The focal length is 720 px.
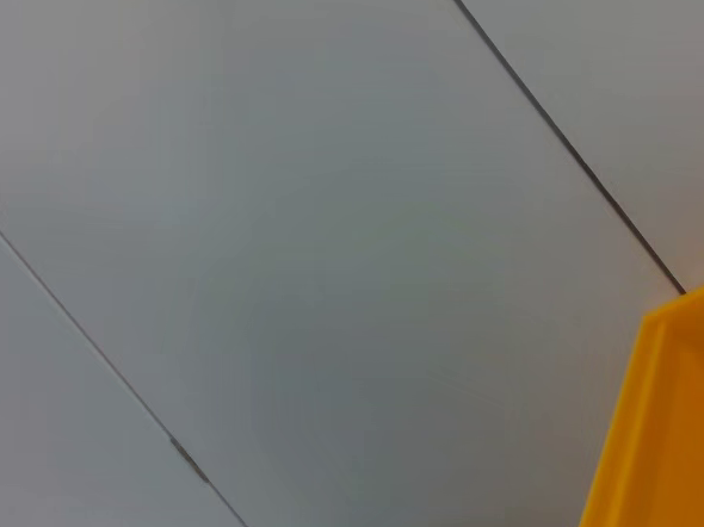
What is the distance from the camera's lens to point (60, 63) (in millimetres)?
488

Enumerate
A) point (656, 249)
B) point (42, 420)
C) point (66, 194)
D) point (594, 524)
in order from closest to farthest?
point (594, 524) → point (656, 249) → point (66, 194) → point (42, 420)

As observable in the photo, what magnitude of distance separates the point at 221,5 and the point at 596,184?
0.763 ft

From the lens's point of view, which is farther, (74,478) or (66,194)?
(74,478)

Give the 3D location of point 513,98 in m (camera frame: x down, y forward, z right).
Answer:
(-0.084, 0.368, 0.082)

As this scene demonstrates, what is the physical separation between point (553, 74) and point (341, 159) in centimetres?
12.9

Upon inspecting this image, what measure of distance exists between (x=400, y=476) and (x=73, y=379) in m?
0.298

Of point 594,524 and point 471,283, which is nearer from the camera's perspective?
point 594,524

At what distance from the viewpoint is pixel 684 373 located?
351mm

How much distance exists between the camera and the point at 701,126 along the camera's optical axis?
0.337 m

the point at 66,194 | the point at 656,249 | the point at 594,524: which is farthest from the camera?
the point at 66,194

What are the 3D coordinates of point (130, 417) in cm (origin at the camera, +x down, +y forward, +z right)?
(12.9, 60.9, -18.4)

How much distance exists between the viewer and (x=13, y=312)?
2.030 feet

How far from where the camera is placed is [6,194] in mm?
561

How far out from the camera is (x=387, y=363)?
1.545 ft

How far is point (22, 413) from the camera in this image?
0.677m

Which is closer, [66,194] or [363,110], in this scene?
[363,110]

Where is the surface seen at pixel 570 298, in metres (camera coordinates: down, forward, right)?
(0.019, 0.398, 0.121)

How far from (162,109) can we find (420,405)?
25.4 cm

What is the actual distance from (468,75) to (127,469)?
0.463 m

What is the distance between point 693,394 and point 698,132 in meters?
0.124

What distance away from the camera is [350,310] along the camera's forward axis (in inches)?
18.37

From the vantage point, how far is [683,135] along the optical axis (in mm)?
342
